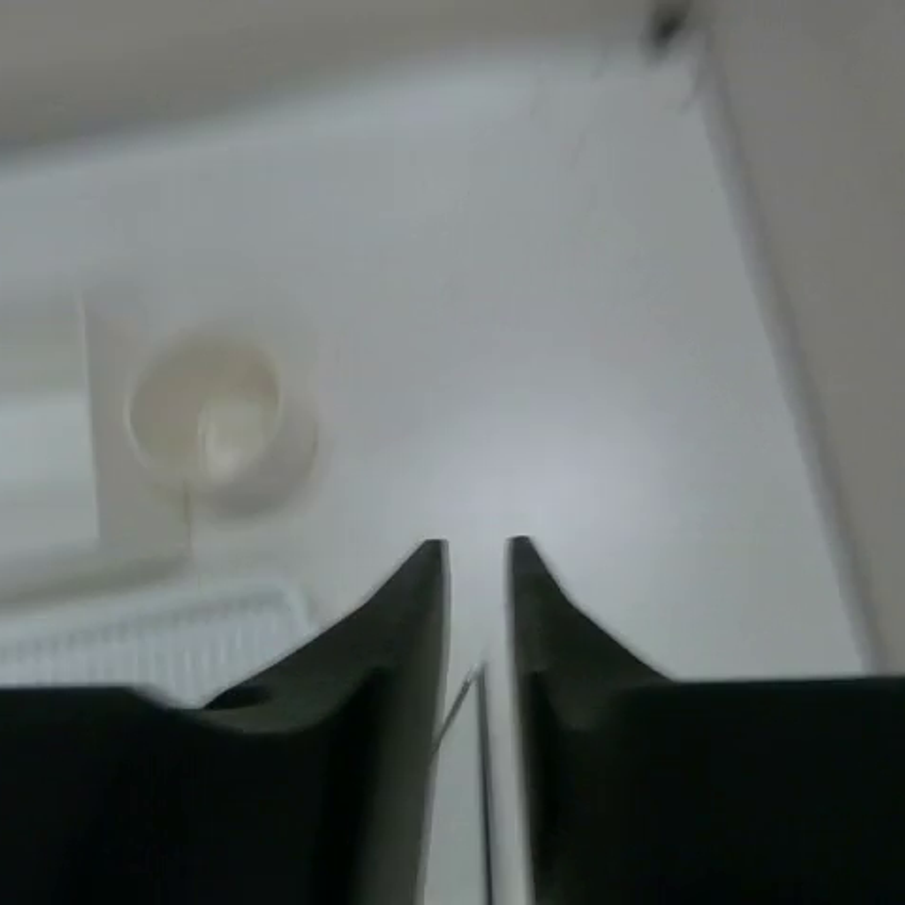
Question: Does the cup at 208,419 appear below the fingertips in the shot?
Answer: No

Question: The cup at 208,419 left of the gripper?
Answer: Yes

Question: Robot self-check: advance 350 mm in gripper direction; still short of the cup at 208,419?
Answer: No

